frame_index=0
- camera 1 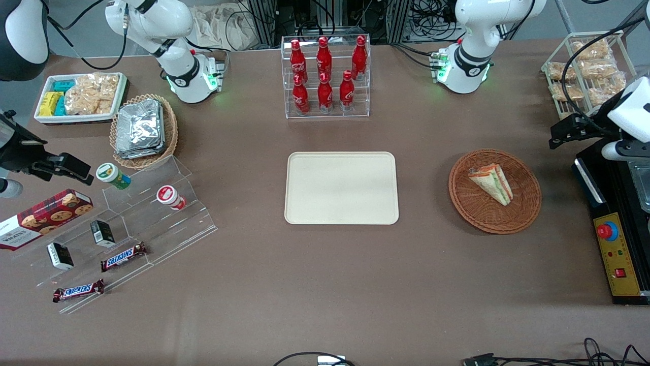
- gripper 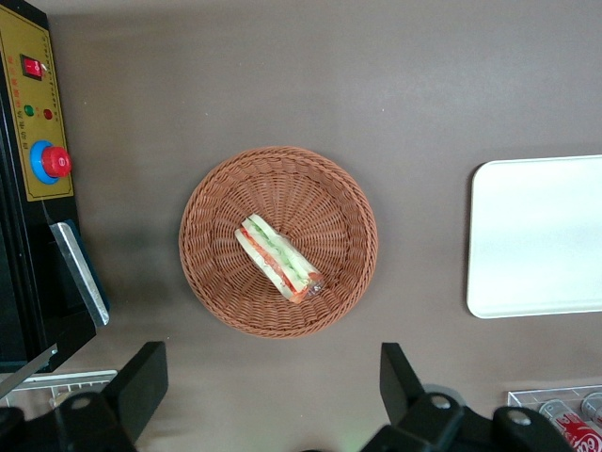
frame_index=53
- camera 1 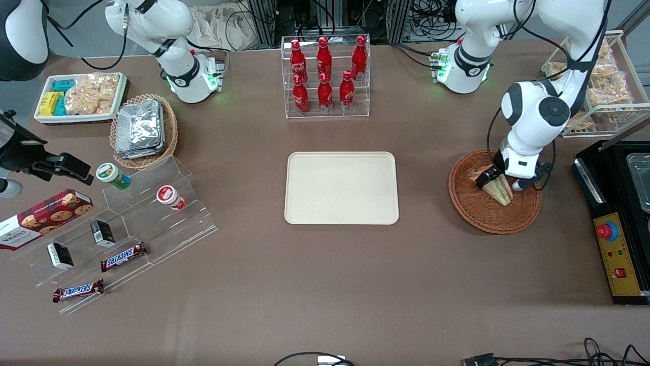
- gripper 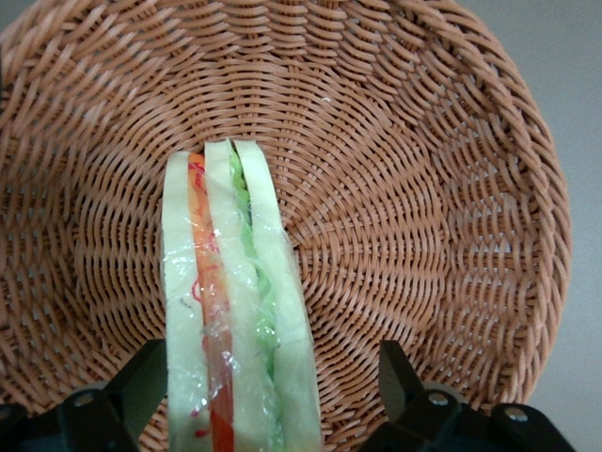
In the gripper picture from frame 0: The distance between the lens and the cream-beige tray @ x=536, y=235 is 59.6 centimetres.
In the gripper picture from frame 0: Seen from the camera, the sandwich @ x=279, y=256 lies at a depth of 50.4 centimetres.
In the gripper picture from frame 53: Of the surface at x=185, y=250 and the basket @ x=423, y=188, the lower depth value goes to the surface at x=185, y=250.
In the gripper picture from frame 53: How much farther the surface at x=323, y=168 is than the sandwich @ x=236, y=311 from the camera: 7.5 centimetres.
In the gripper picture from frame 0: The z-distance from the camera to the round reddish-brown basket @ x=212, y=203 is 55.1 centimetres.
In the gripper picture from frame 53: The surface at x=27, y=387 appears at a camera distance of 18.1 centimetres.
